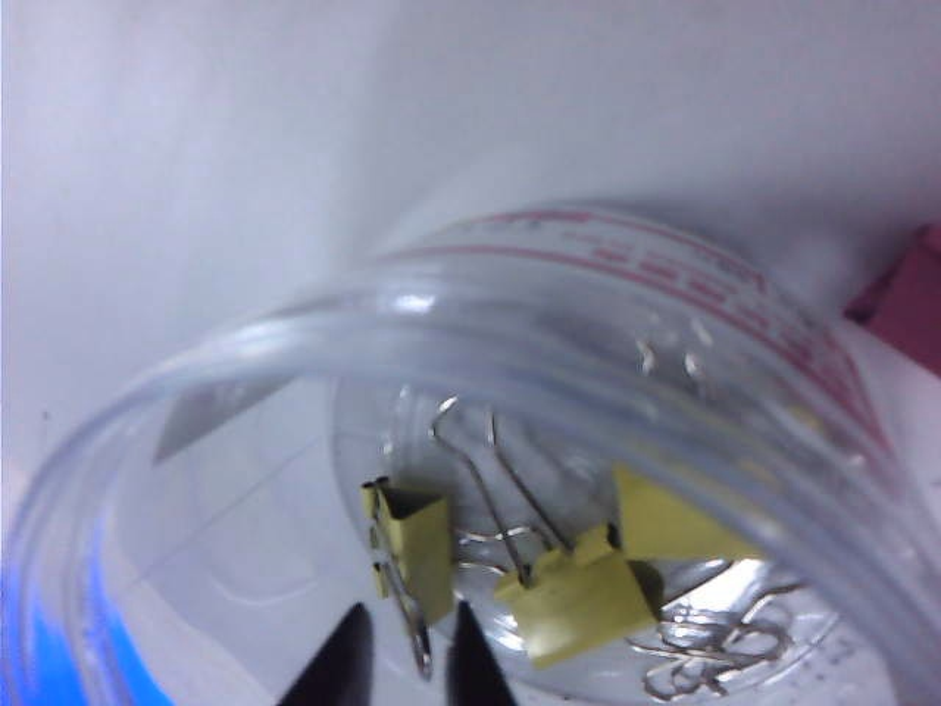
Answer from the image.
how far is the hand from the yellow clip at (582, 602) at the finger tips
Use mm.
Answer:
35 millimetres
